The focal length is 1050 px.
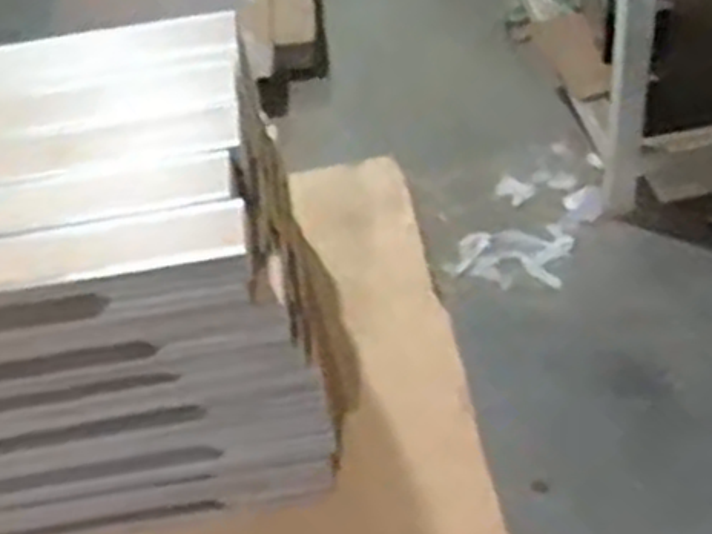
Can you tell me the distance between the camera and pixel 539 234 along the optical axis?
199.6 cm

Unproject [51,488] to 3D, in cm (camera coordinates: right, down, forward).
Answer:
(-19.8, 14.4, 69.4)

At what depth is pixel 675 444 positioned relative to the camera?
165.2 centimetres

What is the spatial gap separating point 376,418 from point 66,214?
283mm

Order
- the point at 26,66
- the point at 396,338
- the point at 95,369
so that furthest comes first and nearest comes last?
1. the point at 396,338
2. the point at 26,66
3. the point at 95,369

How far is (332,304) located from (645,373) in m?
1.124

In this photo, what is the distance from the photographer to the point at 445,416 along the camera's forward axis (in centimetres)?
76.8

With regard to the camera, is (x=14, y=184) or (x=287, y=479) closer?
(x=14, y=184)

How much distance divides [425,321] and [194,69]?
0.287m

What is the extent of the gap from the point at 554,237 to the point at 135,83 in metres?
1.431

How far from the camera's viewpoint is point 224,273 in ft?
1.781

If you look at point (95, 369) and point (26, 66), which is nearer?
point (95, 369)

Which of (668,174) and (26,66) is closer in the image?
(26,66)

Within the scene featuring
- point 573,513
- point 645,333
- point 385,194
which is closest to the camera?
point 385,194

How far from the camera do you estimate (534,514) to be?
164.8 centimetres

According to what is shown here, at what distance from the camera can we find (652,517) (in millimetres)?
1616

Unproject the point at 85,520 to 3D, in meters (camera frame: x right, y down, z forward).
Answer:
(-0.181, 0.170, 0.716)

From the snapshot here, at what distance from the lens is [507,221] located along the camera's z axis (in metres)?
2.020

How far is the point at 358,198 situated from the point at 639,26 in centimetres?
103.0

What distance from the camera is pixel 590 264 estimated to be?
1.939m

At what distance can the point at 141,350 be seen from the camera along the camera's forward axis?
58.8cm

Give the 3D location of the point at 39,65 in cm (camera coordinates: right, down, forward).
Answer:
(-20.6, -13.1, 68.3)

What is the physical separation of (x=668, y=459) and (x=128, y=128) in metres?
1.255
